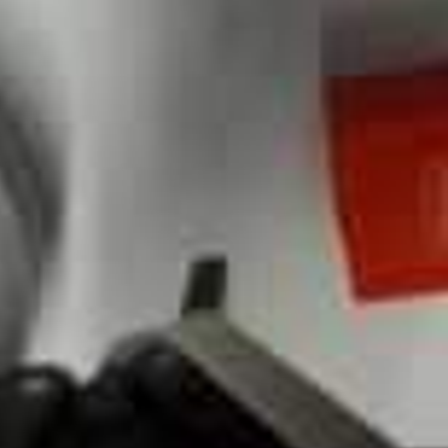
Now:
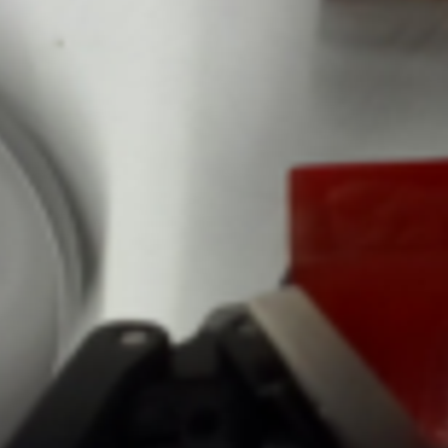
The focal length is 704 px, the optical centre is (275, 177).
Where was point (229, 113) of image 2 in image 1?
[220, 39]
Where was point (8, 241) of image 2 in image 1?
out of view
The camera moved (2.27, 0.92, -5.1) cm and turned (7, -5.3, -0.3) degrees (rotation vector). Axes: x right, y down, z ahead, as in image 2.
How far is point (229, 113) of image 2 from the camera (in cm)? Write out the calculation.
Match in image 1: (220, 39)
Lens distortion: small
Without the rotation = (220, 39) rotated by (-7, 5.3, 0.3) degrees = (286, 127)
Parallax in x = 286 - 229 = 57 px
Pixels from centre = 286 - 275 = 11 px
Depth = (focal length * move right - pixels from centre * move ahead) / parallax = (704 * 2.27 - 11 * (-5.1)) / 57 = (1598.08 - (-56.1)) / 57 = 1654.18 / 57 = 29.0 cm
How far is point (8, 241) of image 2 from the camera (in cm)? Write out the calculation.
Match in image 1: out of view, so can't triangulate
Depth by eye: about 30.5 cm
